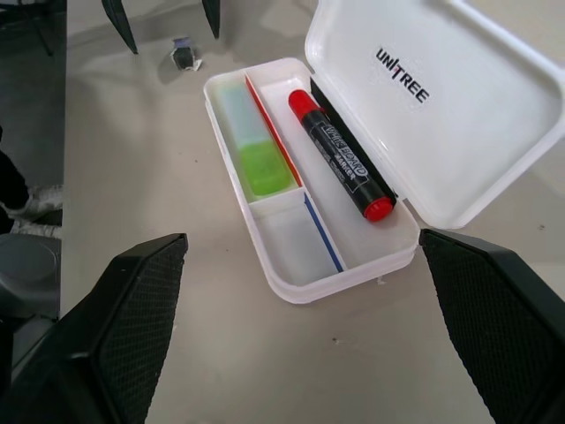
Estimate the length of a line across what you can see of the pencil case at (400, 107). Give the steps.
Actual span ≈ 15.6 cm
Edges: (244, 218), (508, 32)
Span in pixels = √((508 - 244)² + (218 - 32)²) = 323 px
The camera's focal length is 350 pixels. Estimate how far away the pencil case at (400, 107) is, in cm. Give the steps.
Distance from the camera = focal length × actual span / span in pixels = 350 × 15.6 / 323 = 16.9 cm
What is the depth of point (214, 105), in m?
0.277
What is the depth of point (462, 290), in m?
0.080
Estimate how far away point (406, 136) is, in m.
0.198
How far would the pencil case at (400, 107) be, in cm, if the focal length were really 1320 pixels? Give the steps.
Distance from the camera = focal length × actual span / span in pixels = 1320 × 15.6 / 323 = 63.8 cm
